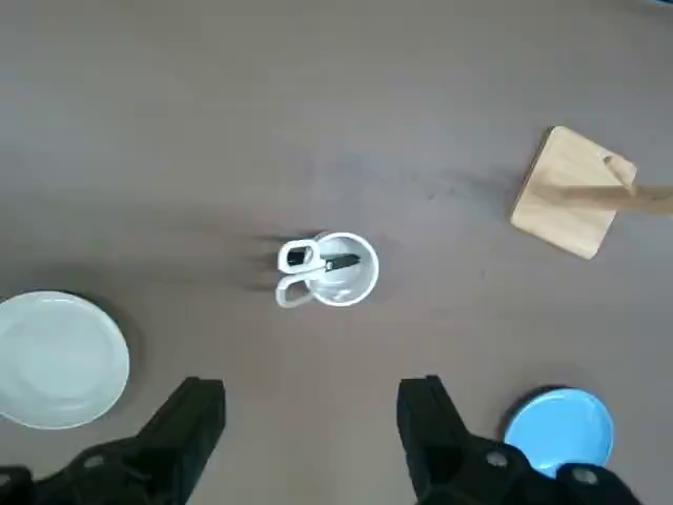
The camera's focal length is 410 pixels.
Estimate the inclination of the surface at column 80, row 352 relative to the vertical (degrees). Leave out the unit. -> 88
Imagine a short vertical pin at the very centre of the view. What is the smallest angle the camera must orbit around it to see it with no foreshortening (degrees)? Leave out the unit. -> 79
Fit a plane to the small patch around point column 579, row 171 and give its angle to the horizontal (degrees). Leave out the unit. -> 1
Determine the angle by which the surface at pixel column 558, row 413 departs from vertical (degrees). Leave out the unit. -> 85
